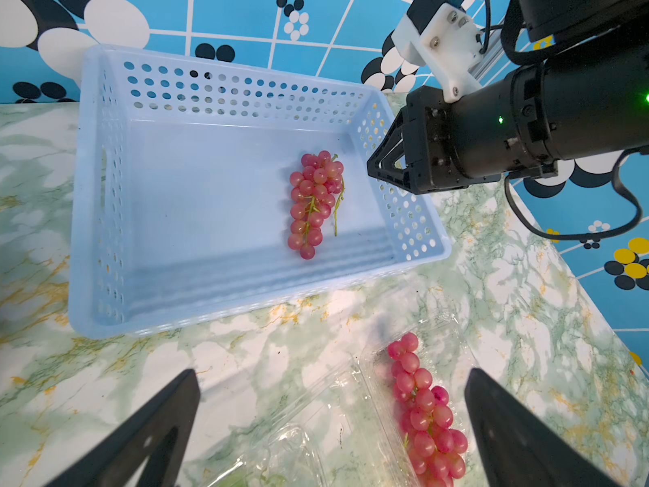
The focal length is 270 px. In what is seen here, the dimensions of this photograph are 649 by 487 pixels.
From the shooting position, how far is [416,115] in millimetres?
183

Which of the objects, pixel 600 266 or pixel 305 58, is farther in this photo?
pixel 600 266

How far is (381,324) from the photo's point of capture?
13.42 inches

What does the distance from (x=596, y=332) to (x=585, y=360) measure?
0.250 ft

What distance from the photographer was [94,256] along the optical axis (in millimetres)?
192

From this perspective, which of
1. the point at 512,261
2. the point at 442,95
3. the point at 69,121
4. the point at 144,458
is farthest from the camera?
the point at 512,261

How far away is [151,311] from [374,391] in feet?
0.785

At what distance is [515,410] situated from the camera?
0.239ft

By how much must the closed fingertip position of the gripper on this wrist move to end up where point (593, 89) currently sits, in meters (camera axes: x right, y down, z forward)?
(0.127, -0.114, 0.027)

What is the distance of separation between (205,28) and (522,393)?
0.609 meters

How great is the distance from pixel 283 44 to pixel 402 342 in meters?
0.412

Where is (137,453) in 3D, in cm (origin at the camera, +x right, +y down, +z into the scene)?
(-4.9, 5.1, 7.4)

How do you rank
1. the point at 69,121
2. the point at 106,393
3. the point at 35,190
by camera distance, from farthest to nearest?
the point at 69,121
the point at 35,190
the point at 106,393

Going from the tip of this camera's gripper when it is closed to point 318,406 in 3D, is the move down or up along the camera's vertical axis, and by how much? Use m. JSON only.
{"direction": "down", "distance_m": 0.106}

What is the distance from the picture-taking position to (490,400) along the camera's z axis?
8.0 cm

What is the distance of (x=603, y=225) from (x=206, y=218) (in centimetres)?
71.9

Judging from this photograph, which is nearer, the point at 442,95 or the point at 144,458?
the point at 144,458

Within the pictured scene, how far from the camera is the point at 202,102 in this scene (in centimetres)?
32.8

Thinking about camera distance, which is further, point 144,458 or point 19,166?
point 19,166

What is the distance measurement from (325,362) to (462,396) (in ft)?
0.599

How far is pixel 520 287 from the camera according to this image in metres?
0.464

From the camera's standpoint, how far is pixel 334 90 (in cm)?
36.9

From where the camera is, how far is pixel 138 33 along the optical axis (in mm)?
300

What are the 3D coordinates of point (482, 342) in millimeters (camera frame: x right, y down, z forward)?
(222, 130, 388)

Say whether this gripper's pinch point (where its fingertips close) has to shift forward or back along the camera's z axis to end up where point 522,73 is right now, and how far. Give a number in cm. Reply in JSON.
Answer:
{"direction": "forward", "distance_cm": 5.7}

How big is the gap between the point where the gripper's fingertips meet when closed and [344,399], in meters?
0.223

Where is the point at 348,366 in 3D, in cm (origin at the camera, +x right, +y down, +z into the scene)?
(2.7, 12.6, 30.7)
